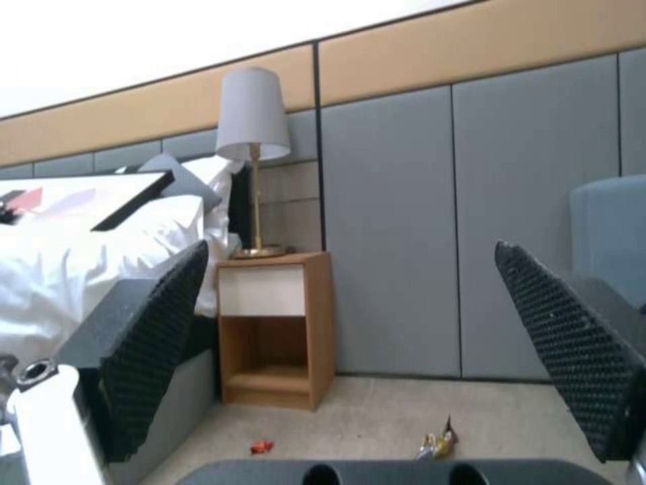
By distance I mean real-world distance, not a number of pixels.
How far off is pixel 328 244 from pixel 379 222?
0.247 m

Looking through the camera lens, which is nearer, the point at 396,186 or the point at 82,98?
the point at 396,186

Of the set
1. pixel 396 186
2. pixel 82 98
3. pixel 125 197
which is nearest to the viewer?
pixel 125 197

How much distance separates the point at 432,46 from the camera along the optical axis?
1.284 m

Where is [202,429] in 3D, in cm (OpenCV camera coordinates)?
(-42.0, 48.6, 112.4)

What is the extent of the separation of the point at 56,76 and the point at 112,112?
0.460 metres

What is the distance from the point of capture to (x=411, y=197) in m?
1.353

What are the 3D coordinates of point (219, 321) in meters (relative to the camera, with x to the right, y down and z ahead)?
(-0.427, 0.244, 1.333)

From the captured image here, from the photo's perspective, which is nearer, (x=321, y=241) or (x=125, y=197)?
(x=125, y=197)

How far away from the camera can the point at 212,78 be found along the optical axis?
5.209 ft

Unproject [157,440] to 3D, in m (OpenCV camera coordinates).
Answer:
(-0.490, 0.439, 0.958)

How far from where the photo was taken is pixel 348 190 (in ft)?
4.728

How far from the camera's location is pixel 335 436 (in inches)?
39.88

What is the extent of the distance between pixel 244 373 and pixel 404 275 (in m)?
0.762

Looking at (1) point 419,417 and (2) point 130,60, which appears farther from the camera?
(2) point 130,60

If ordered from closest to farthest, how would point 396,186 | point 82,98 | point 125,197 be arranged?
point 125,197 → point 396,186 → point 82,98

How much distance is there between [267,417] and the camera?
1165 millimetres

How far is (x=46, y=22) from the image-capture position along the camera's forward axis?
1898mm

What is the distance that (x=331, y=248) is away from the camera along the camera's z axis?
148.6cm

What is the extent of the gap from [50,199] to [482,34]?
170.2 cm

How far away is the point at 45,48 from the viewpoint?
1911 mm

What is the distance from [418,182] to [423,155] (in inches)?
3.17

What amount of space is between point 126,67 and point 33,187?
644 mm
